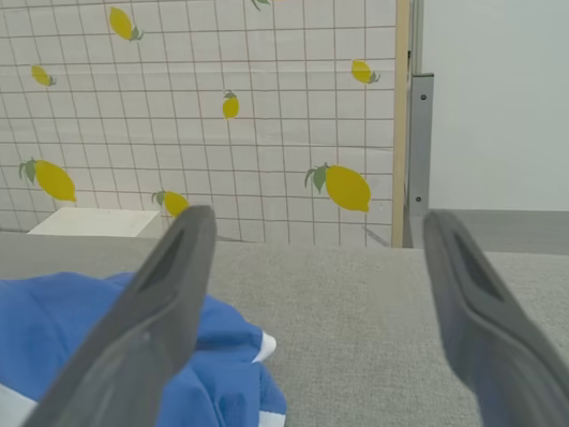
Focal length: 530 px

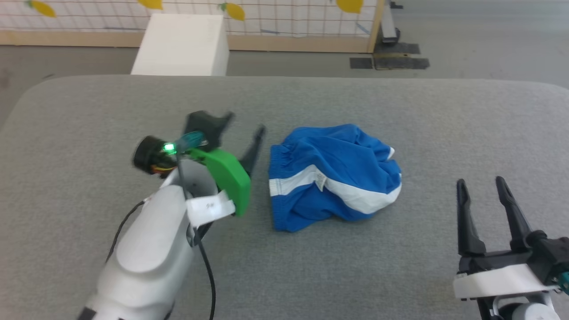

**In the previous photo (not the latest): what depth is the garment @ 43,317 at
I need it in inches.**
10.7

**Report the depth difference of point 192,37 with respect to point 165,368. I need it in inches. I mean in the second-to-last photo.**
32.0

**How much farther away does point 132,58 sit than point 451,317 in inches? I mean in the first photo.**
33.5

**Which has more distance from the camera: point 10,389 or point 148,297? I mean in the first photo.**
point 10,389

